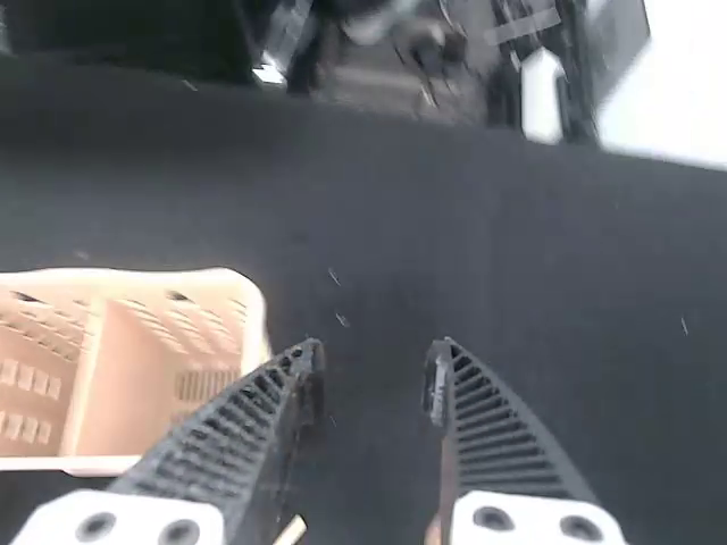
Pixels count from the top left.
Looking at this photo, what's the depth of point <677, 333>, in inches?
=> I'd say 14.8 inches.
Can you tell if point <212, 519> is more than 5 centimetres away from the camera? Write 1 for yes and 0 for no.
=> 1
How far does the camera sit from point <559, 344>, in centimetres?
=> 36.8 centimetres or so.
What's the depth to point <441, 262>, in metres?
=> That's 0.384 metres.
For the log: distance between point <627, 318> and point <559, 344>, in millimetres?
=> I'd say 58 millimetres.
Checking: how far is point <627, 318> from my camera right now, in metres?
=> Roughly 0.378 metres.
